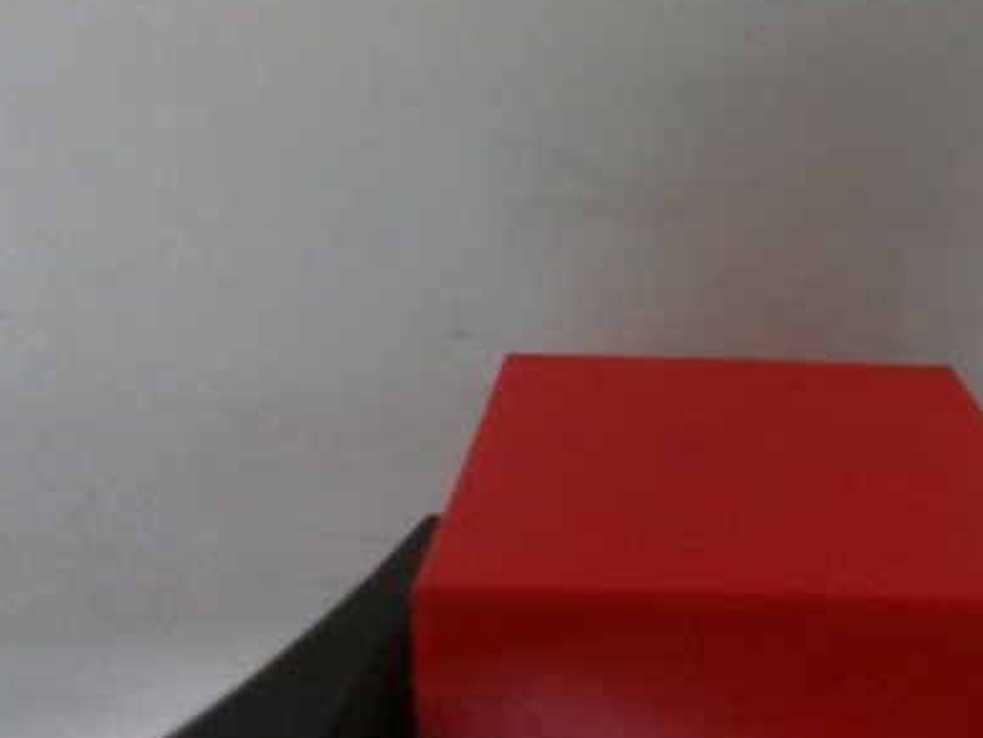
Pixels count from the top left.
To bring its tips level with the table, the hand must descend 3.3 cm.
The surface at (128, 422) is 0.0 cm above the table.
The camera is 14.2 cm above the table.
